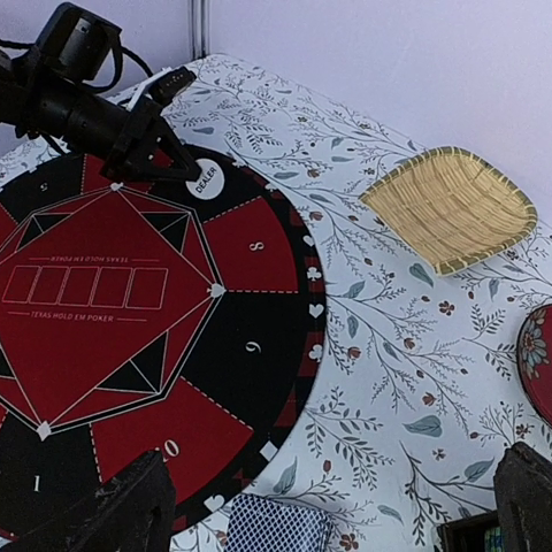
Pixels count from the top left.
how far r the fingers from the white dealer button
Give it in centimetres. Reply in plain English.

Close to 40.3 centimetres.

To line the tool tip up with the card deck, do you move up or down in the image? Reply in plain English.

Nudge it down.

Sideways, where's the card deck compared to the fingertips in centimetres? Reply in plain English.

That's 3.4 centimetres to the left.

